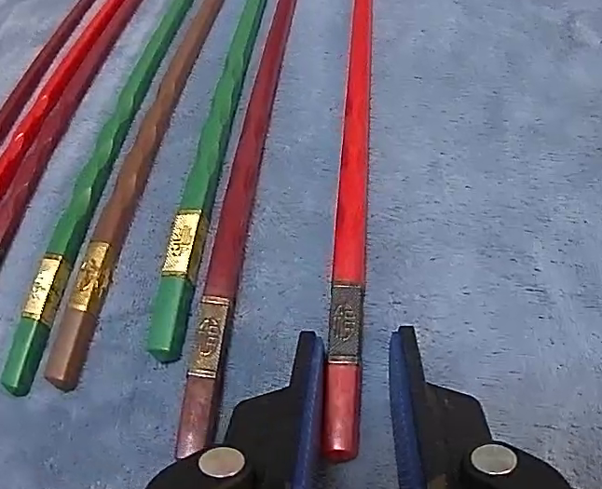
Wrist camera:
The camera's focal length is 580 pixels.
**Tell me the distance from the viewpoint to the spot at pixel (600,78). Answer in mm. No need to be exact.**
154

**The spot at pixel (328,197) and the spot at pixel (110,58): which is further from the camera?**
spot at pixel (110,58)

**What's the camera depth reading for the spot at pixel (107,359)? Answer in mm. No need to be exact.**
137

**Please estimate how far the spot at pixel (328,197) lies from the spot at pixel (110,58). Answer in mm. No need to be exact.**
111

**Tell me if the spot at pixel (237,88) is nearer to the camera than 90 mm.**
No

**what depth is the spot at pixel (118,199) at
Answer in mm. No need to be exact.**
158

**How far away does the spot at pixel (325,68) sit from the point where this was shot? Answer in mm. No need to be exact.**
176

